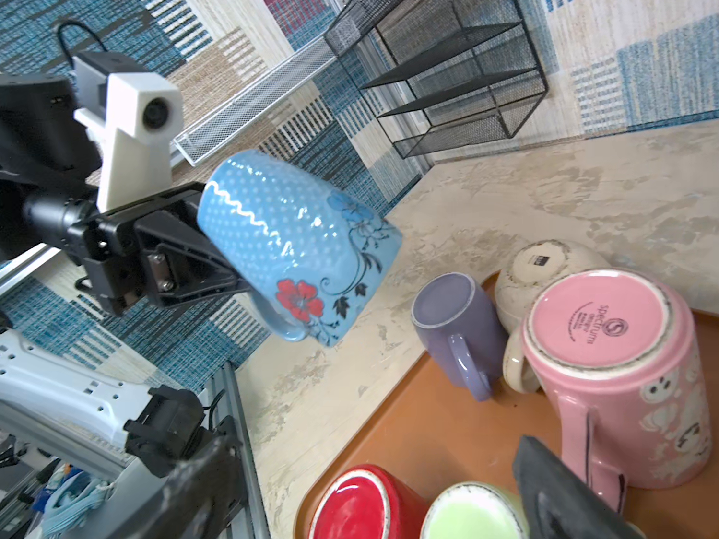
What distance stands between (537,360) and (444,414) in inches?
6.89

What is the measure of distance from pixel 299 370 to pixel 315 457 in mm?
178

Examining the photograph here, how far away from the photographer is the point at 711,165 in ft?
1.126

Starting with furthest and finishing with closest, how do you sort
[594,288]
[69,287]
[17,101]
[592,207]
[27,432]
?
[69,287] > [27,432] > [592,207] > [17,101] > [594,288]

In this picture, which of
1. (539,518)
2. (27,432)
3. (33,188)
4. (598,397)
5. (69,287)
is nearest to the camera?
(539,518)

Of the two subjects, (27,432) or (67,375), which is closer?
(67,375)

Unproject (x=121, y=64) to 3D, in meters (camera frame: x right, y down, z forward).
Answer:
(-0.136, -0.111, 0.194)

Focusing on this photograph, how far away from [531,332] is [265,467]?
1.347ft

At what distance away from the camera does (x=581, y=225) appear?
40.2 centimetres

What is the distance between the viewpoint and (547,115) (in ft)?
1.923

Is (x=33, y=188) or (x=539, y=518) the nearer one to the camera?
(x=539, y=518)

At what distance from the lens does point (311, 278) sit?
0.166 meters

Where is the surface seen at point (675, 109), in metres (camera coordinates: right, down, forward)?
(0.450, -0.213, 0.439)

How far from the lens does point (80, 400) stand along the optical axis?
413mm

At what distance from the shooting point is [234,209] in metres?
0.177

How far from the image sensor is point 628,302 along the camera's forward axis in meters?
0.178

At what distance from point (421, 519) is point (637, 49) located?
606mm

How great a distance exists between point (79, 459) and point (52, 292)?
0.295 m

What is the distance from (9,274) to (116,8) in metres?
0.486

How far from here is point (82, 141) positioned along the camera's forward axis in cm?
25.1

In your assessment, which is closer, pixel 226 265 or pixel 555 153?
pixel 226 265

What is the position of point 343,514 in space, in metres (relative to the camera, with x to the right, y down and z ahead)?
(-0.011, 0.165, 0.233)

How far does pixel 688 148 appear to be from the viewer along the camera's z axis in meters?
0.379
